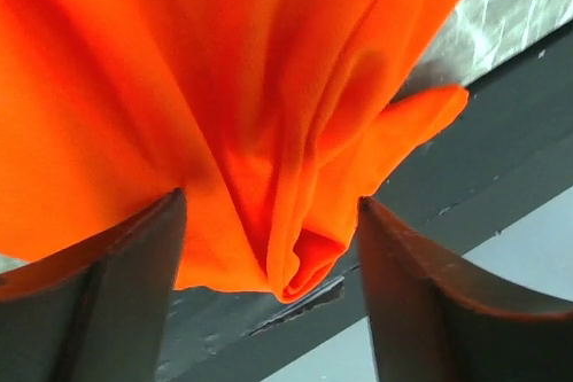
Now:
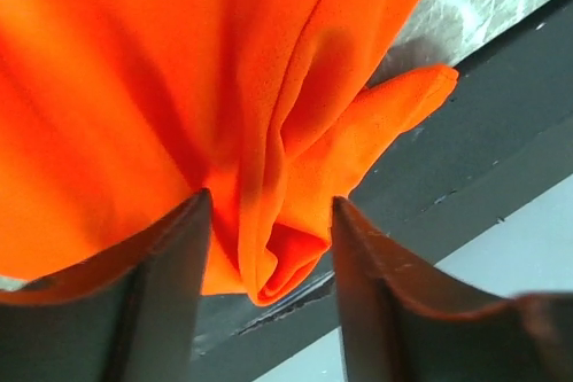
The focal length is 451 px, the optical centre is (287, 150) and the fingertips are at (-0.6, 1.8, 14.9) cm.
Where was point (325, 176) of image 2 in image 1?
[347, 182]
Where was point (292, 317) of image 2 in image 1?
[301, 319]
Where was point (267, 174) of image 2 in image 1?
[302, 177]
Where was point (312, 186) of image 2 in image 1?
[335, 191]
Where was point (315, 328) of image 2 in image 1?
[322, 332]
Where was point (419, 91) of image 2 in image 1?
[434, 108]
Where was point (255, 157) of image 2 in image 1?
[292, 160]
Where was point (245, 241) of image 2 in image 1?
[275, 239]
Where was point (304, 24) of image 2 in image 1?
[345, 44]
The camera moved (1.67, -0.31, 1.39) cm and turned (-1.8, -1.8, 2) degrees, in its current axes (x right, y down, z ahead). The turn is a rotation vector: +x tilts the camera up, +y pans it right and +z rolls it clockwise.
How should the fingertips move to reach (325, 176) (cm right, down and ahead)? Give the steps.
Match in image 1: (347, 182)
Lens distortion: small
Corrected for the turn = (347, 182) rotated by (1.8, 1.8, -2) degrees = (362, 166)
Parallax in x = 362 − 325 = 37 px
Pixels from centre = 362 − 287 = 75 px
Depth = (focal length × move right − pixels from centre × move ahead) / parallax = (451 × 1.67 − 75 × 1.39) / 37 = (753.17 − 104.25) / 37 = 648.92 / 37 = 17.5 cm
Right of the camera = (x − centre x) × depth / focal length = (325 − 287) × 17.5 / 451 = 1.5 cm
Down from the camera = (y − centre y) × depth / focal length = (176 − 150) × 17.5 / 451 = 1.0 cm
From the fingertips = (right, down, depth) − fingertips = (1.5, 1.0, 17.5) − (-0.6, 1.8, 14.9) = (2.1, -0.8, 2.6) cm
Is that point where the fingertips would close? no
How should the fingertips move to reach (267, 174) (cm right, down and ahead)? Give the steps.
Match in image 1: (302, 177)
Lens distortion: small
Corrected for the turn = (302, 177) rotated by (1.8, 1.8, -2) degrees = (317, 162)
Parallax in x = 317 − 267 = 50 px
Pixels from centre = 317 − 287 = 30 px
Depth = (focal length × move right − pixels from centre × move ahead) / parallax = (451 × 1.67 − 30 × 1.39) / 50 = (753.17 − 41.7) / 50 = 711.47 / 50 = 14.2 cm
Right of the camera = (x − centre x) × depth / focal length = (267 − 287) × 14.2 / 451 = -0.6 cm
Down from the camera = (y − centre y) × depth / focal length = (174 − 150) × 14.2 / 451 = 0.8 cm
From the fingertips = (right, down, depth) − fingertips = (-0.6, 0.8, 14.2) − (-0.6, 1.8, 14.9) = (0.0, -1.0, -0.7) cm
Is that point where the fingertips would close? maybe
